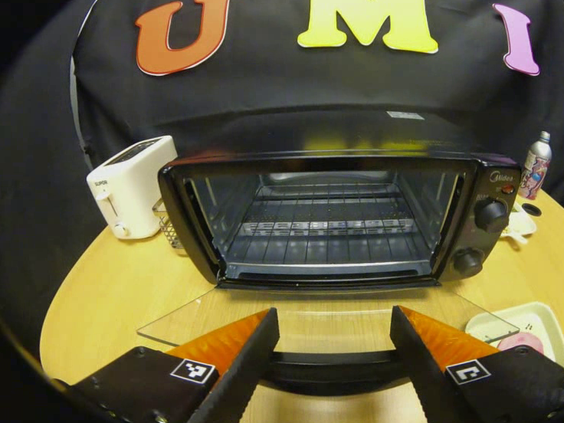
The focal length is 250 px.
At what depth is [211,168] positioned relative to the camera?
19.5 cm

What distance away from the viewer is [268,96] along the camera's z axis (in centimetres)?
49.6

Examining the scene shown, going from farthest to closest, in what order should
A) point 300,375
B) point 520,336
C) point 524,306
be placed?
point 524,306, point 520,336, point 300,375

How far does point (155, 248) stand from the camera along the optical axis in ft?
1.31

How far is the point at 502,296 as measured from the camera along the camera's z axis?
203 millimetres

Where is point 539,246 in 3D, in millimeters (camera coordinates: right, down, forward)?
(432, 74, 240)

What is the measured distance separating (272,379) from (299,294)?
173mm

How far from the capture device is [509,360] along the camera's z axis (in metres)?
0.04

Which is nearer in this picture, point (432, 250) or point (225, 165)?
point (225, 165)

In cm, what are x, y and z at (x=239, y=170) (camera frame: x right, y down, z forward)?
(-3.5, -3.7, 19.2)

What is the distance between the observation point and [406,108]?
0.45m

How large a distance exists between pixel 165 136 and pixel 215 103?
0.477ft

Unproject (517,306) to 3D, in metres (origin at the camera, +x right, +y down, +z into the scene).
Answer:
(0.281, 0.142, 0.175)

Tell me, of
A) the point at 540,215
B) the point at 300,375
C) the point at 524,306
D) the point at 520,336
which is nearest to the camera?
the point at 300,375

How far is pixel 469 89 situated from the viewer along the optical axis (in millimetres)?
386

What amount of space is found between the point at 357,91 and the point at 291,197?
312 mm

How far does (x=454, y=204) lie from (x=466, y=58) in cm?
51.2

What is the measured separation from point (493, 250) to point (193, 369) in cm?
40.8

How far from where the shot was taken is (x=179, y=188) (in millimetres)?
209

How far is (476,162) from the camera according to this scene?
148 millimetres

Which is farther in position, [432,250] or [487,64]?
[487,64]

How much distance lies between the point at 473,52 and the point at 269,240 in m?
0.65

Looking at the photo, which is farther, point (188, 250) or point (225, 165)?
point (188, 250)
